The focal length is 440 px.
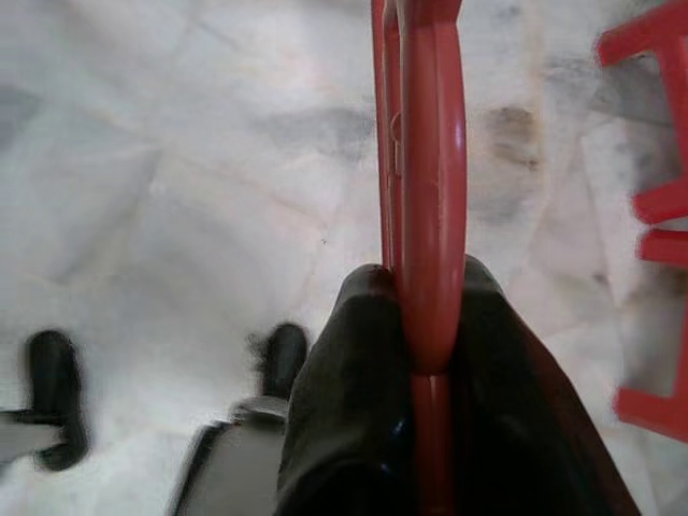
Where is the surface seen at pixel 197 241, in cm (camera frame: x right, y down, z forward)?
(-21.8, -1.7, 65.6)

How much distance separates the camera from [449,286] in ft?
0.20

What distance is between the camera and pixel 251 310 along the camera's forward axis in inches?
26.06

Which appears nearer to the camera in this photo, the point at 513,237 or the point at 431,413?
the point at 431,413

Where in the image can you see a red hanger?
[420,161]

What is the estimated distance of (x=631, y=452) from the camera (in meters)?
0.79

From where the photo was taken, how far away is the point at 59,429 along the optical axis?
0.61m

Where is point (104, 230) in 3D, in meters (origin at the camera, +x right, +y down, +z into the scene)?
(-0.351, -0.033, 0.643)

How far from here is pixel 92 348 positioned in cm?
64.0

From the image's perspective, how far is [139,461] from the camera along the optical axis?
0.65 metres

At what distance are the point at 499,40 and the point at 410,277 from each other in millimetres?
768

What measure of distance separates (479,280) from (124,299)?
0.67m

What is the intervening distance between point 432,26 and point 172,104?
67.6cm

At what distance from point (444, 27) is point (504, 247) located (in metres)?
0.69

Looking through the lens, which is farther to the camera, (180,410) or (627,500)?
(180,410)

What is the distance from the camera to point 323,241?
67.3cm

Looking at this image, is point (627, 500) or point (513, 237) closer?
point (627, 500)

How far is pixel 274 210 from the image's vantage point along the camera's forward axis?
66.6 centimetres
